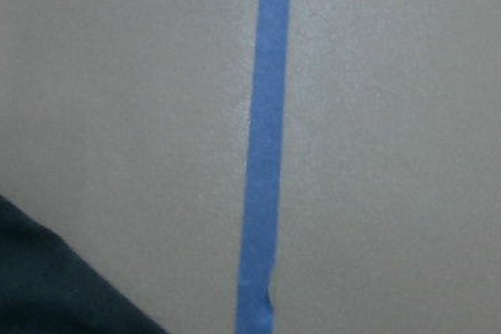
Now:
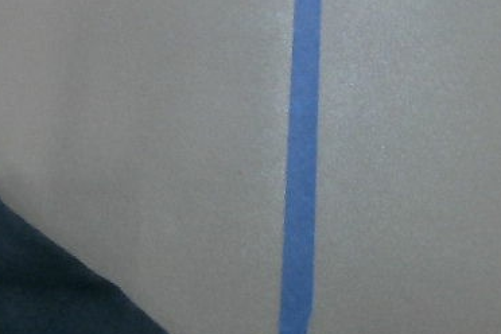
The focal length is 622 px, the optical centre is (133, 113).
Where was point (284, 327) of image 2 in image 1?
[244, 281]
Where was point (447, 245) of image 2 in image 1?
[424, 192]
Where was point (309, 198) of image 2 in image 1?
[274, 140]
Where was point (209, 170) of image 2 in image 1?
[165, 108]
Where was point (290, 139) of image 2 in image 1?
[255, 75]
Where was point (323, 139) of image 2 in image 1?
[292, 76]
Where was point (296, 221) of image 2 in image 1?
[260, 165]
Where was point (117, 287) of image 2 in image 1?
[58, 236]
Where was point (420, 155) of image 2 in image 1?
[397, 94]
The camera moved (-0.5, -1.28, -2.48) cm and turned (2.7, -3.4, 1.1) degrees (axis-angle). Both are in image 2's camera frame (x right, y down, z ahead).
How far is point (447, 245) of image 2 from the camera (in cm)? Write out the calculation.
Match in image 1: (424, 192)
Lens distortion: small
Corrected for the turn = (424, 192) rotated by (-2.7, 3.4, -1.1) degrees = (474, 219)
Disparity in x = 474 - 447 = 27 px
Pixels from centre = 474 - 133 = 341 px
Depth = (focal length * move right - pixels from centre * move ahead) / disparity = (622 * (-0.5) - 341 * (-2.48)) / 27 = (-311 - (-845.68)) / 27 = 534.68 / 27 = 19.8 cm
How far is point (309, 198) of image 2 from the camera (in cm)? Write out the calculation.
Match in image 1: (274, 140)
Lens distortion: small
Corrected for the turn = (274, 140) rotated by (-2.7, 3.4, -1.1) degrees = (315, 167)
Disparity in y = 167 - 198 = -31 px
Pixels from centre = 167 - 113 = 54 px
Depth = (focal length * move down - pixels from centre * move ahead) / disparity = (622 * (-1.28) - 54 * (-2.48)) / (-31) = (-796.16 - (-133.92)) / (-31) = -662.24 / (-31) = 21.4 cm
